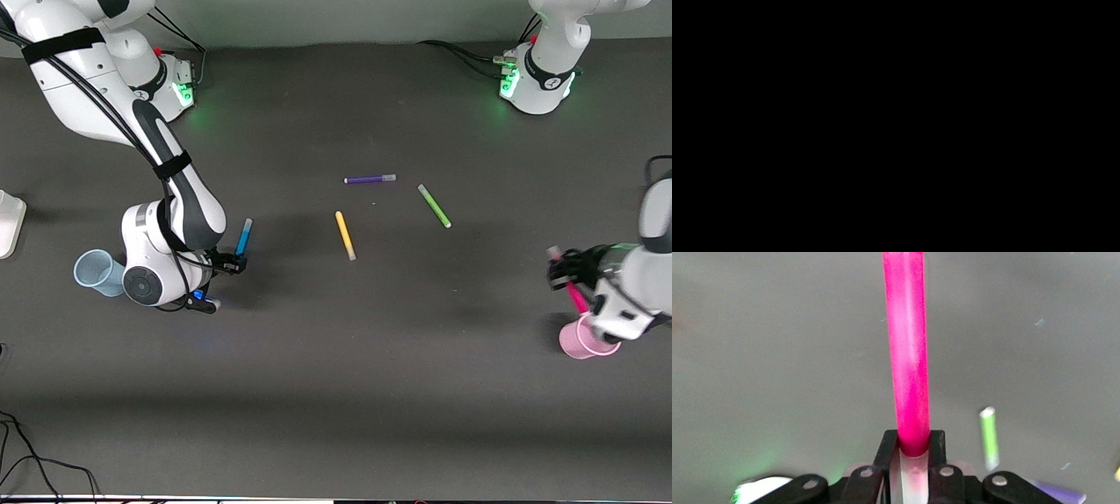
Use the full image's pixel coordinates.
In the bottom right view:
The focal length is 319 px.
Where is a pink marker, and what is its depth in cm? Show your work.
Position in the image: (907, 355)
Endpoints: (893, 374), (926, 372)
Size in the image = √((926 − 893)² + (374 − 372)²) = 33 px
Actual size ≈ 1.4 cm
Depth = focal length × actual size ÷ size in the image = 319 × 1.4 ÷ 33 = 13.5 cm
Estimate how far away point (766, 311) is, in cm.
43.2
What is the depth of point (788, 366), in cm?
48.1
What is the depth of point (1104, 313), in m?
0.396
